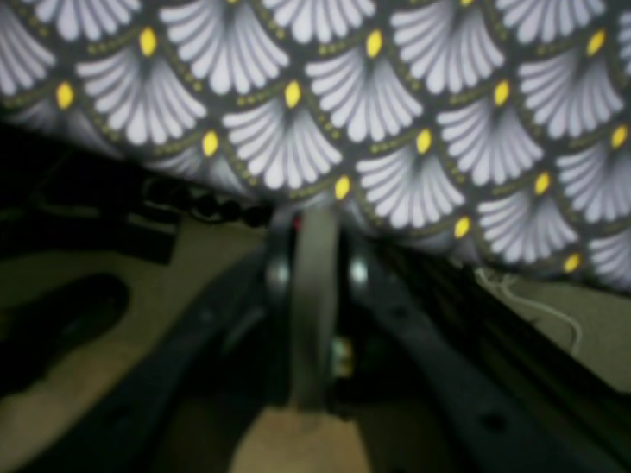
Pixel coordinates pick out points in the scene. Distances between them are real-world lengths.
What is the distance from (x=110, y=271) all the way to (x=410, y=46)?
86.2 cm

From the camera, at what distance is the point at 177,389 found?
67 mm

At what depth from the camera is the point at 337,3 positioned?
125 mm

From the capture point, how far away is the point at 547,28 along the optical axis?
0.435ft

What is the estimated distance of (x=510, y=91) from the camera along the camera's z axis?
13.5 centimetres

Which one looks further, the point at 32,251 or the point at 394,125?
the point at 32,251

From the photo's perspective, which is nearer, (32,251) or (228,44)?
(228,44)

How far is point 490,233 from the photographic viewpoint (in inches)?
5.67

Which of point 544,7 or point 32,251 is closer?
point 544,7

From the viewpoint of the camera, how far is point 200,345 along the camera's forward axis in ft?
0.251

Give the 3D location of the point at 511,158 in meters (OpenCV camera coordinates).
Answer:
(0.057, -0.022, 0.140)

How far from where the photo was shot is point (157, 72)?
124mm

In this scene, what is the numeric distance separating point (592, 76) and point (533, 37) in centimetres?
2.1

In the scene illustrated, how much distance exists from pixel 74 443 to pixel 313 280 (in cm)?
5.6

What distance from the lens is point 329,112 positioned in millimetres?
130

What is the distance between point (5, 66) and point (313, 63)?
3.08 inches

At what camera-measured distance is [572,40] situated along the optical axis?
0.440 ft

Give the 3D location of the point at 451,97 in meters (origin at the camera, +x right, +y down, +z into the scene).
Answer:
(0.037, -0.038, 0.134)

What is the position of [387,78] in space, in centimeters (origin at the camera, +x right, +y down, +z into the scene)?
(1.9, -4.2, 13.0)

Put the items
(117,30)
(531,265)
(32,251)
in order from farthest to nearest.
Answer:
(32,251) > (531,265) > (117,30)

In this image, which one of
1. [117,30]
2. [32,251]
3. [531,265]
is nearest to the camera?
[117,30]

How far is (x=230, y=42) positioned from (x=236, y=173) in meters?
0.033
